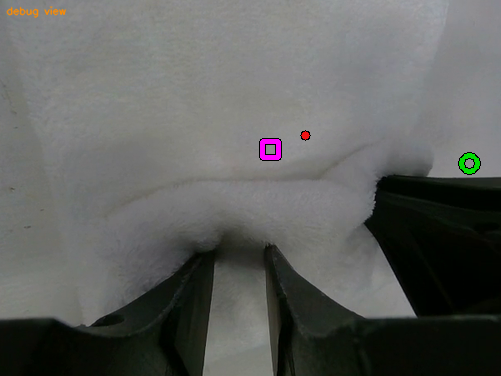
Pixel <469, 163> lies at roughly 304 millimeters from the camera.
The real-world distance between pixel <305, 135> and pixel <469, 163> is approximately 235 millimeters.
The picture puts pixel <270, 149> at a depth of 153 millimeters.
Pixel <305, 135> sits 157 millimeters from the camera.
